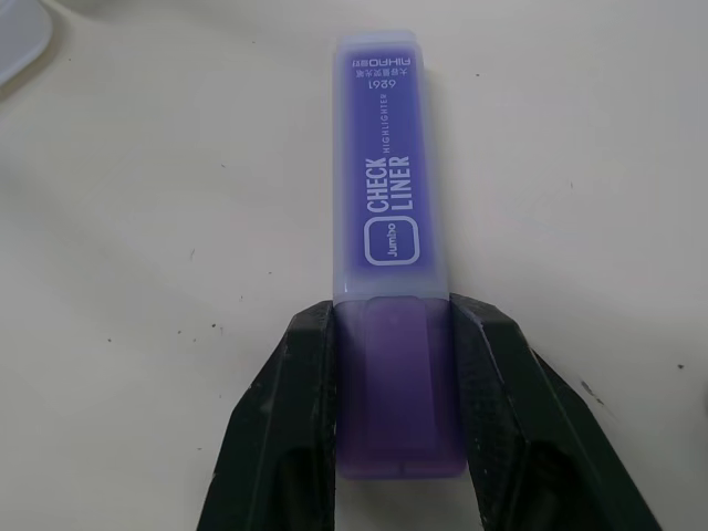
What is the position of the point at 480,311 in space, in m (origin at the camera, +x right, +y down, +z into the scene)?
(0.025, 0.008, 0.081)

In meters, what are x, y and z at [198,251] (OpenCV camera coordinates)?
(-0.040, -0.004, 0.118)

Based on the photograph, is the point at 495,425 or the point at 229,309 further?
the point at 229,309

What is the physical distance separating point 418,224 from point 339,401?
0.040 m

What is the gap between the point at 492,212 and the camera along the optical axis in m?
0.116

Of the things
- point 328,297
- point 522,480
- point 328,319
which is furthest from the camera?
point 328,297

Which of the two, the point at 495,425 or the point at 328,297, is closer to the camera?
the point at 495,425

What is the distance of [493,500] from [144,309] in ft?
0.302

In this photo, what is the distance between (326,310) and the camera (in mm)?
87

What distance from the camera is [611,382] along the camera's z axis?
0.100m

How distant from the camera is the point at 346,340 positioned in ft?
0.286

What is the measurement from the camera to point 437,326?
87 mm

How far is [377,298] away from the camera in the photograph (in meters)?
0.089

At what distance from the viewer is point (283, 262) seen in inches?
4.50

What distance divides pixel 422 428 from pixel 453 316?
0.022 meters

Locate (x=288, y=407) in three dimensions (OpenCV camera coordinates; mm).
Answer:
(-9, 21, 64)

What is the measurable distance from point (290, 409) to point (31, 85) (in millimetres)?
151

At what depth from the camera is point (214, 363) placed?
10.7 centimetres

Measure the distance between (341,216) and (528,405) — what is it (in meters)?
0.056

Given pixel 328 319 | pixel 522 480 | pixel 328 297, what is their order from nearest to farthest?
pixel 522 480, pixel 328 319, pixel 328 297

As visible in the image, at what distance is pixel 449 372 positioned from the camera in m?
0.085

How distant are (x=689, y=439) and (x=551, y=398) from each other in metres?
0.060

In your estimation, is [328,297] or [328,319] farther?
[328,297]
